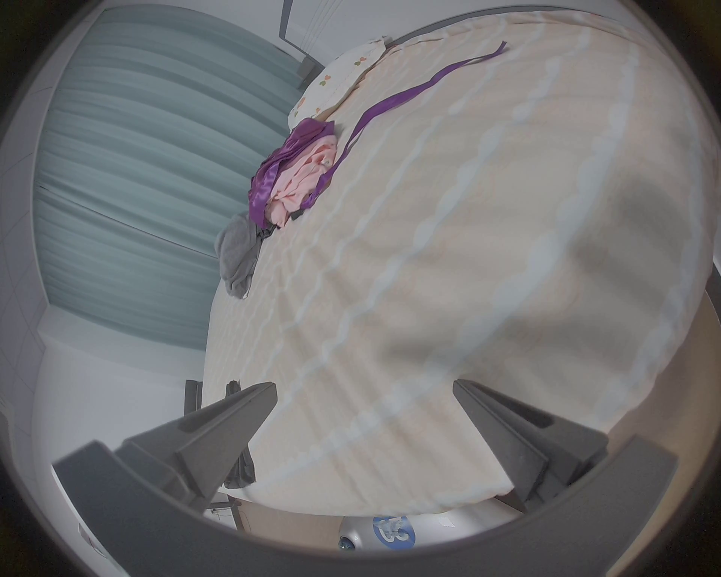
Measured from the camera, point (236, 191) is 127.8 cm away.
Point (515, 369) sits 7.5 cm from the camera.
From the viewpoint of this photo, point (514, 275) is 8.6 cm away.
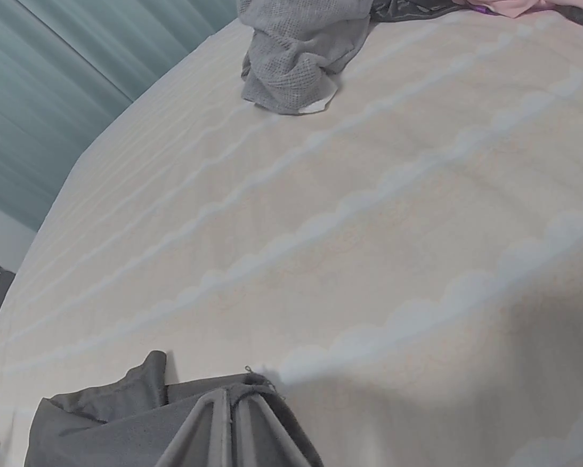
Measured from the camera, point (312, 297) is 15.1 cm away.
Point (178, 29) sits 108.3 cm from the camera.
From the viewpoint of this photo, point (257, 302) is 16.5 cm away.
